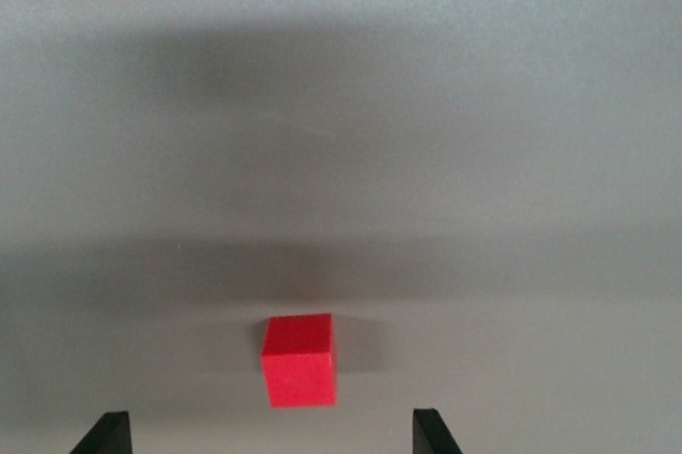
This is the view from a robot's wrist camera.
Grasp planning: width of the red cube?
37 millimeters
